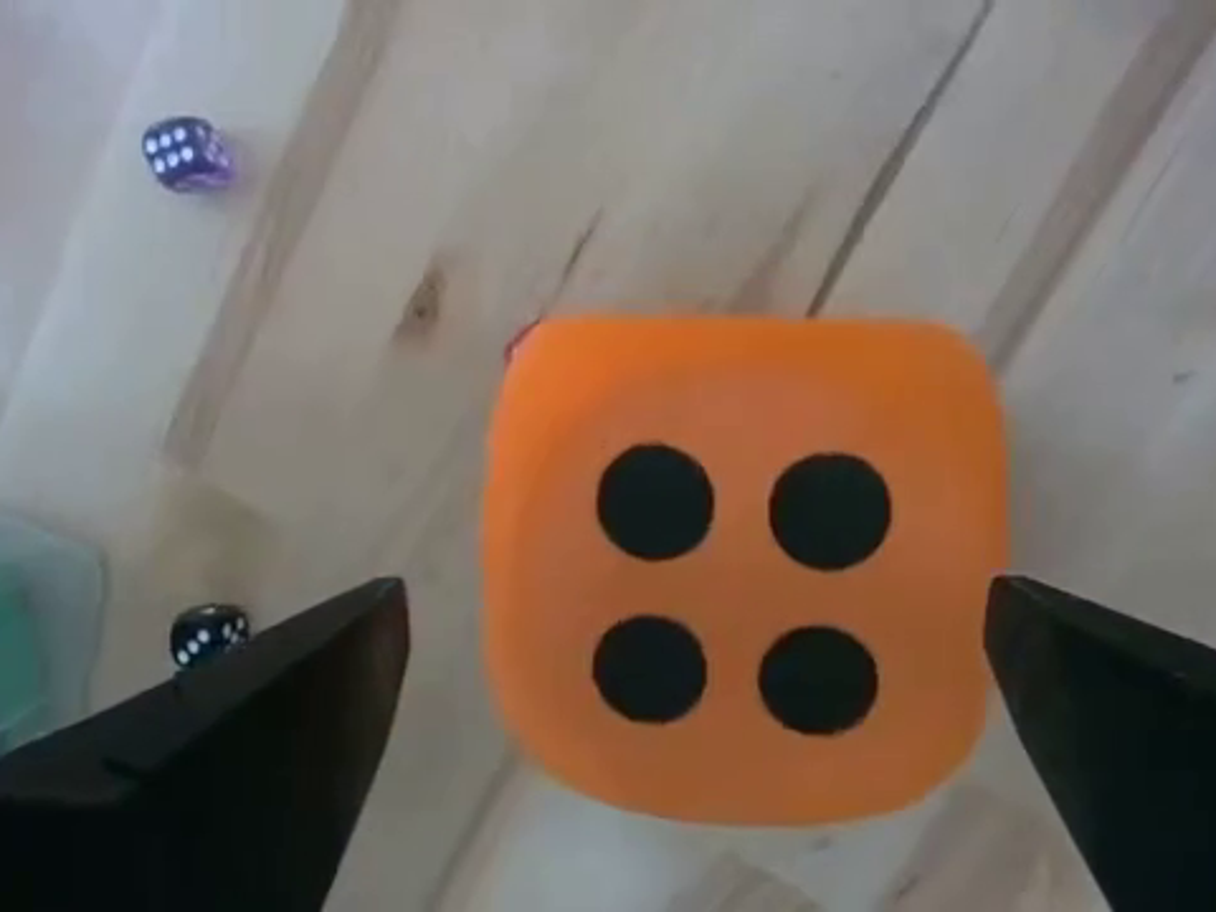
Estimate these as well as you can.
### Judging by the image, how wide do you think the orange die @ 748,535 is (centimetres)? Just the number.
7.5

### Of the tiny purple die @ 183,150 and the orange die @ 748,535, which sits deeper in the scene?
tiny purple die

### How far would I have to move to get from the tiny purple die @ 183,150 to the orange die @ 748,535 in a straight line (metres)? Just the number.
0.161

